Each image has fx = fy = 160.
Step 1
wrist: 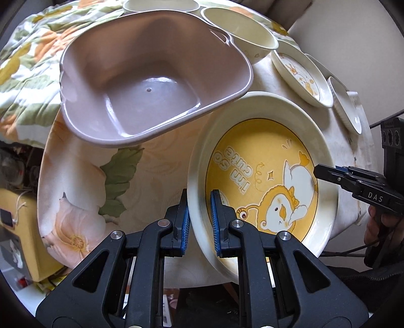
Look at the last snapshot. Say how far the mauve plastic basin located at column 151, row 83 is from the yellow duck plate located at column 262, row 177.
15.1 centimetres
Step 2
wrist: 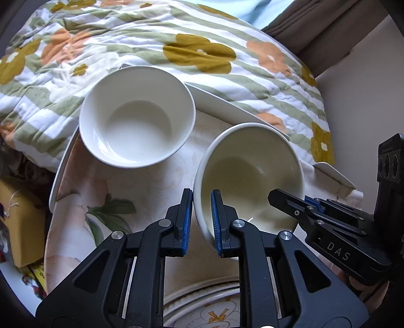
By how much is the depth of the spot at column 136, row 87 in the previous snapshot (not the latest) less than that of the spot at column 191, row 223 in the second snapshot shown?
2.4 centimetres
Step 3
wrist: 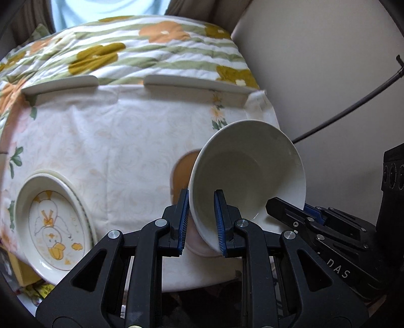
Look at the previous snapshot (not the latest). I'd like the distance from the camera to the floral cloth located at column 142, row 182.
15.7 centimetres
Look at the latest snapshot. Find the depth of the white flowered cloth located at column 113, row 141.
23.0 centimetres
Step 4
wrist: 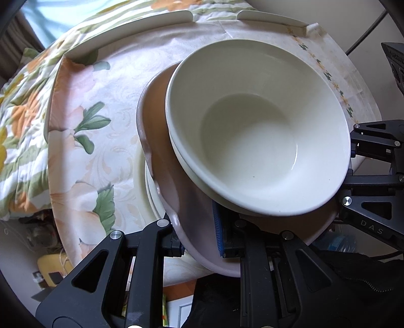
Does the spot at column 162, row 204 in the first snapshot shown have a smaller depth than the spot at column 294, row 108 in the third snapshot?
yes
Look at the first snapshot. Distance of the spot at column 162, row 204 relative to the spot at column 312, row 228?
18.2 centimetres
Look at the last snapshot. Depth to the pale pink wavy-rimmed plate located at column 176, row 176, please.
7.9 centimetres
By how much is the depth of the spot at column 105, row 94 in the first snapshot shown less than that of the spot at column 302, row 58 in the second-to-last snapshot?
38.3 centimetres
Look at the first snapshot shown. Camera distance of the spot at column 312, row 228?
14.4 centimetres
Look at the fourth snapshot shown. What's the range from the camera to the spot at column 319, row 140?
8.7 centimetres
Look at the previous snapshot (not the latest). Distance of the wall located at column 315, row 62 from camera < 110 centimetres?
yes
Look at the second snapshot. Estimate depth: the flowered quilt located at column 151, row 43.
42.5 centimetres
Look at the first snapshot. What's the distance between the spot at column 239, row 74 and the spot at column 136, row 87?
10.2 centimetres
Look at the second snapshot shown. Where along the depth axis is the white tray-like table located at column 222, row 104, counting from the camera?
18.3 centimetres
